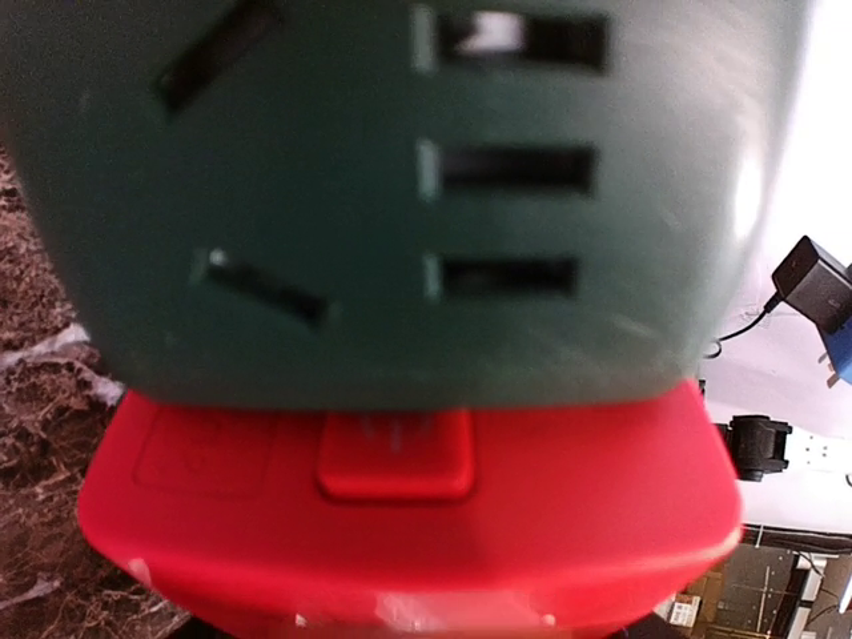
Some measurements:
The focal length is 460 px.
* **the black adapter offset from fingertips along pointing direction (cm):** 10.9
* **the black adapter L/R of the gripper:** right
* **Cam-frame TCP up/down to face the black adapter:** up
